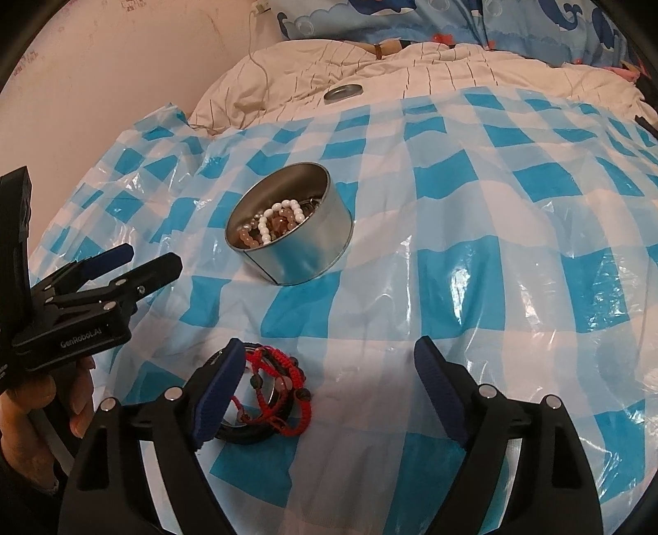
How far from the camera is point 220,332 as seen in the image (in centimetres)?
18.8

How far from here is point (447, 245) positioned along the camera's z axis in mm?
141

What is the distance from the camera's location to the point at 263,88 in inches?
23.66

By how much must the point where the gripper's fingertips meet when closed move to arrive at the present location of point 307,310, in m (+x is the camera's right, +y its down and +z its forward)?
(-0.016, -0.014, 0.036)

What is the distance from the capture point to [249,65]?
1.939 feet

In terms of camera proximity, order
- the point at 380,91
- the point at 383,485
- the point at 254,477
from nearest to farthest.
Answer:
the point at 383,485 < the point at 254,477 < the point at 380,91

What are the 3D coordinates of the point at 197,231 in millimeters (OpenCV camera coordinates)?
(-152, -52, 258)

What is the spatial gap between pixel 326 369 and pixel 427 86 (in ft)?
1.879

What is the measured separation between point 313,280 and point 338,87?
1.984 feet

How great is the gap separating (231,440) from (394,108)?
1.537 feet

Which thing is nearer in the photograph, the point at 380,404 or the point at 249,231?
the point at 380,404

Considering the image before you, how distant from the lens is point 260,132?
377mm

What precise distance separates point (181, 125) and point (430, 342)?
64.3 cm

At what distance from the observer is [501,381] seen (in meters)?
0.092

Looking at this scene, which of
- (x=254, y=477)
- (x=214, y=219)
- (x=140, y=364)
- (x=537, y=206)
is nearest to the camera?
(x=254, y=477)

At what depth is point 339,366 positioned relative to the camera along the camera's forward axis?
0.136 meters

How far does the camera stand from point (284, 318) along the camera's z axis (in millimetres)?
170

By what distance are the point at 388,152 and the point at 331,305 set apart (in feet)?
0.630

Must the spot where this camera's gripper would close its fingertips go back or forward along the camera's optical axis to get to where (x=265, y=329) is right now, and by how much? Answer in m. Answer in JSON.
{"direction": "forward", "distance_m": 0.043}

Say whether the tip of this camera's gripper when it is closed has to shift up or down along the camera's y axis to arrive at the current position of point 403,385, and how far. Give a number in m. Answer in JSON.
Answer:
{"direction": "down", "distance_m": 0.019}

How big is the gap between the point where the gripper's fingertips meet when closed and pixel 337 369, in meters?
0.017

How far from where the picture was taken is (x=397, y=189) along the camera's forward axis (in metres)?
0.204

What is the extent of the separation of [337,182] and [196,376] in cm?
22.0

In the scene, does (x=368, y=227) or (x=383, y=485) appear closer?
(x=383, y=485)

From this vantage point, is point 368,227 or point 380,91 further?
point 380,91

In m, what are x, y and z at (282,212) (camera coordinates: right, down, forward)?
(-0.043, -0.058, 0.222)

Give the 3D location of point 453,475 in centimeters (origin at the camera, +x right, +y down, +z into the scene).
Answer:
(5.2, 8.5, 7.3)
